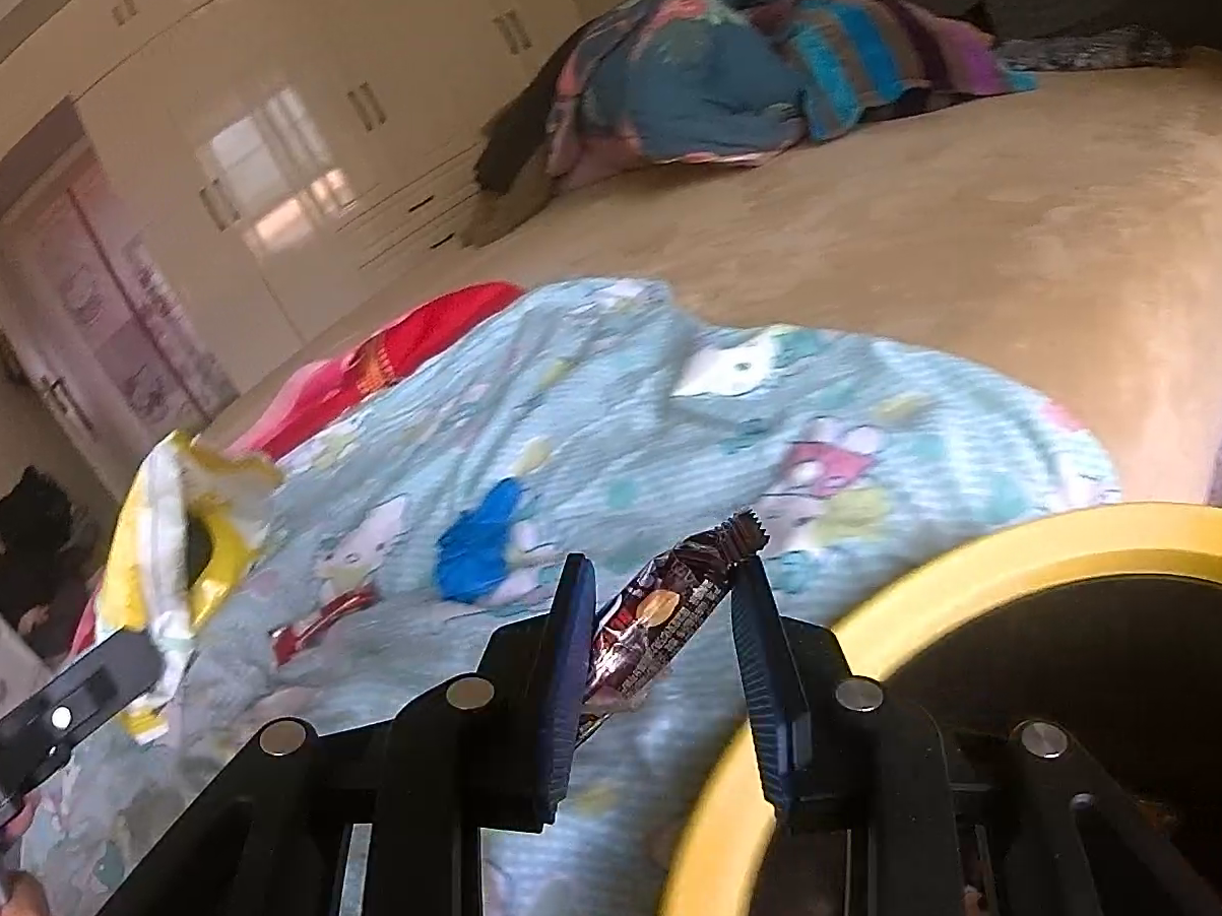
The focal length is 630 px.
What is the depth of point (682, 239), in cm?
82.7
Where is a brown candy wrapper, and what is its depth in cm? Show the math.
Location: (669, 619)
Endpoints: (618, 592), (684, 645)
Size in pixels = √((684 − 618)² + (645 − 592)²) = 85 px
Actual size ≈ 1.7 cm
Depth = focal length × actual size ÷ size in pixels = 630 × 1.7 ÷ 85 = 12.6 cm
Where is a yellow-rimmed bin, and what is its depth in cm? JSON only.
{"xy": [1177, 538], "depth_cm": 16.7}
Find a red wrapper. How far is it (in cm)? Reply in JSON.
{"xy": [324, 619], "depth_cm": 38.5}
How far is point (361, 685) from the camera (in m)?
0.298
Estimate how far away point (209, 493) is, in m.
0.129
